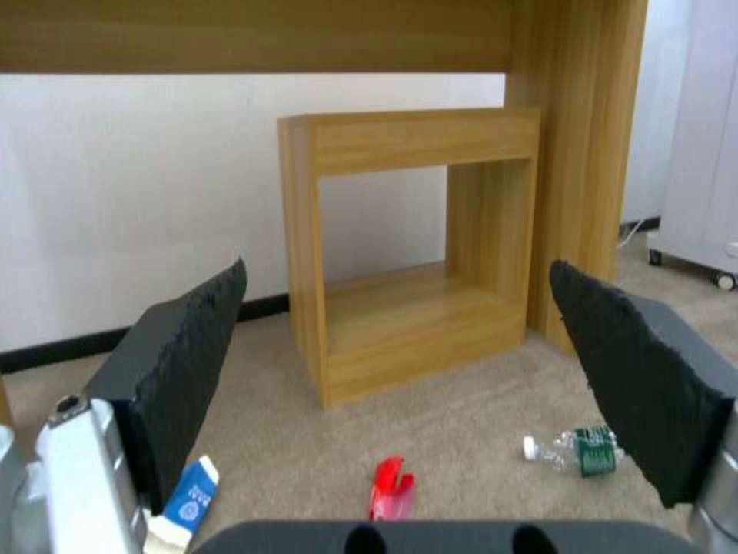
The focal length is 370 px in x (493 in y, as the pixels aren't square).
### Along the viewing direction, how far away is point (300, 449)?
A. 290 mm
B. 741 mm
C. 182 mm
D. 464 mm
B

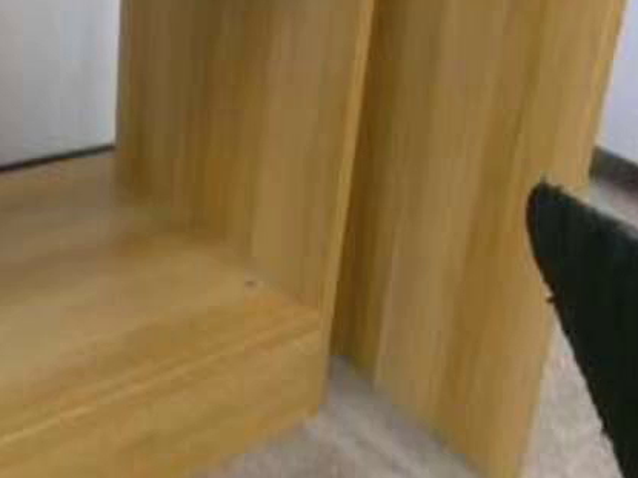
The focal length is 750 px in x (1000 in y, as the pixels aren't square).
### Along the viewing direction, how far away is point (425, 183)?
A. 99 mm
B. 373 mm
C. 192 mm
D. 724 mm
D

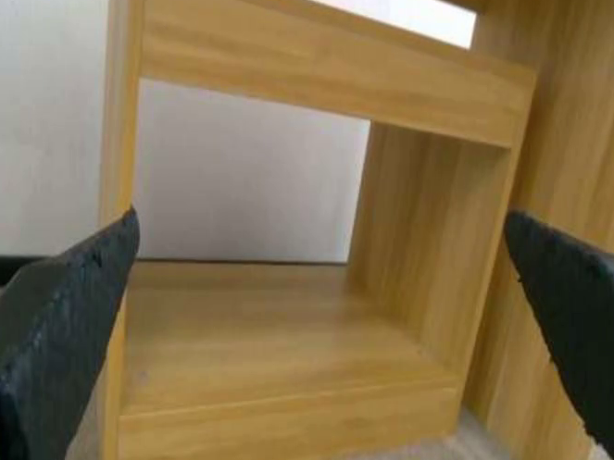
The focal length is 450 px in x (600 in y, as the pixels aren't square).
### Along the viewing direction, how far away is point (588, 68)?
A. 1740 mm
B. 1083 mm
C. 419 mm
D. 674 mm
D

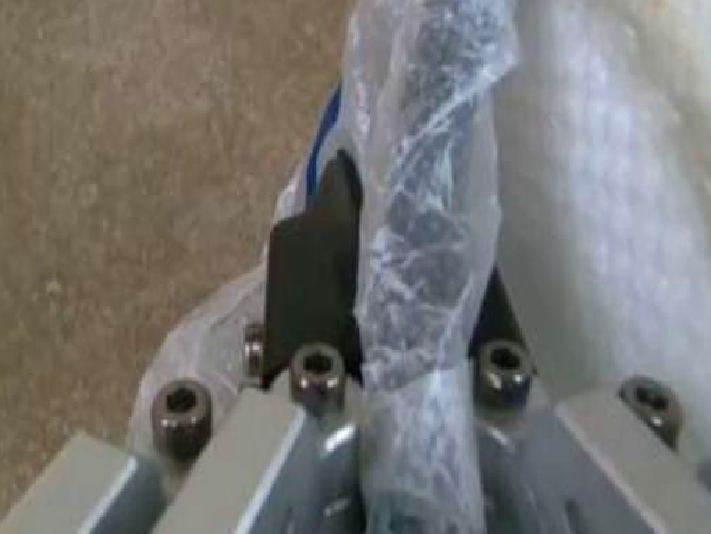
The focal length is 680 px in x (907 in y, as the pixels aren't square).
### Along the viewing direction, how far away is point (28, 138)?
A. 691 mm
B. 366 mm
B

